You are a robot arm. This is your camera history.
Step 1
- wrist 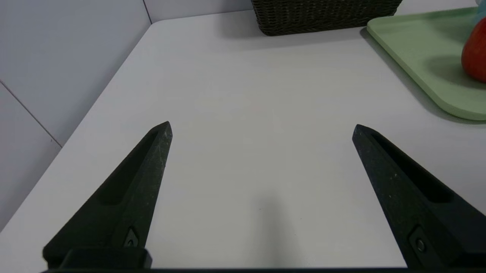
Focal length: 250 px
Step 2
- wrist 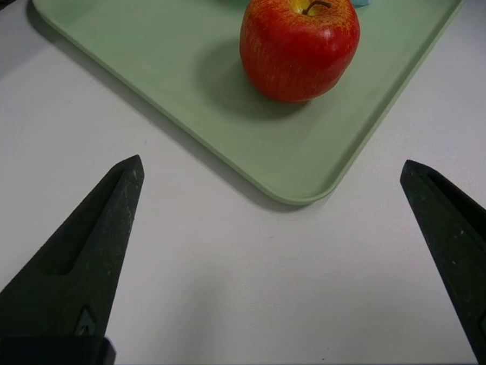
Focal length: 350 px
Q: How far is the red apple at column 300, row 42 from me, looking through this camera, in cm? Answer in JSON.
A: {"value_cm": 20.4}
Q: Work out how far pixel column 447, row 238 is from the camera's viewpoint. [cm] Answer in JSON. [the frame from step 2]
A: {"value_cm": 9.6}
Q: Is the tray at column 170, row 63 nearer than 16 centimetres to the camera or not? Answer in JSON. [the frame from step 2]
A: {"value": false}
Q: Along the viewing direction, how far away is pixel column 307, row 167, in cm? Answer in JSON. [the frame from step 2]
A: {"value_cm": 24.6}
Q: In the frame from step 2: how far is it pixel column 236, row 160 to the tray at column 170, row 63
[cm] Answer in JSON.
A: {"value_cm": 9.2}
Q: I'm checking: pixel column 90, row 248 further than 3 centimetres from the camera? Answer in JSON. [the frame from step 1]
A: {"value": true}
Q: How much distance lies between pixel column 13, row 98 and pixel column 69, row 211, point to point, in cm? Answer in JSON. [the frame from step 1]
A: {"value_cm": 13.6}
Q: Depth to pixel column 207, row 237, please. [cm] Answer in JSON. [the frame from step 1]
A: {"value_cm": 19.1}
